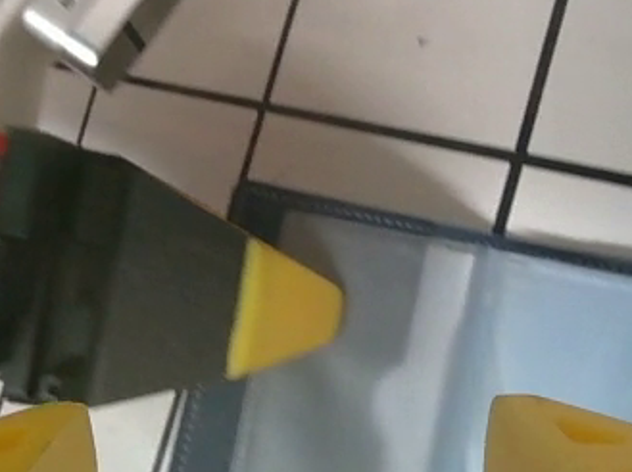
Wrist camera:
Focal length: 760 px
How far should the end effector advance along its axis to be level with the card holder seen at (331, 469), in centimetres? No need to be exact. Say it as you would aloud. ten centimetres
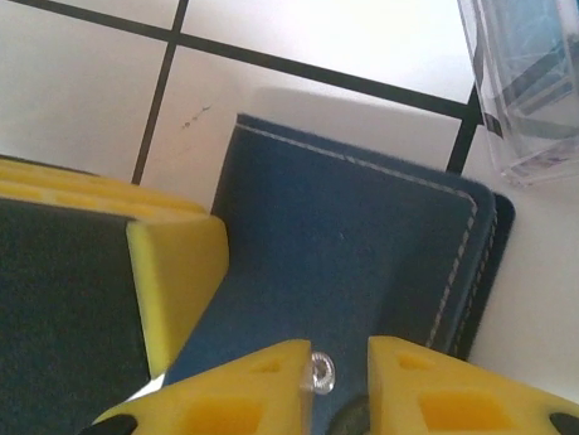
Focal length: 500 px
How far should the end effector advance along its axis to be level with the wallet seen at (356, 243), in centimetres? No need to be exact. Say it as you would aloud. three centimetres
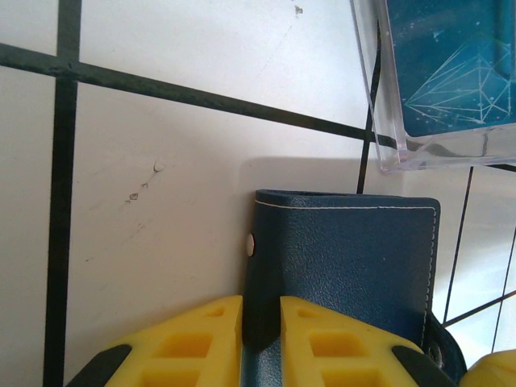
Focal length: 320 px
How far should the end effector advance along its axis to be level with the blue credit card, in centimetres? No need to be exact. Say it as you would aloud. four centimetres
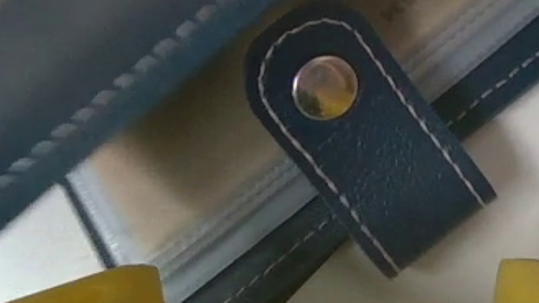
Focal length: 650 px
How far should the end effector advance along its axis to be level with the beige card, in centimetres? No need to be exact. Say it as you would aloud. two centimetres
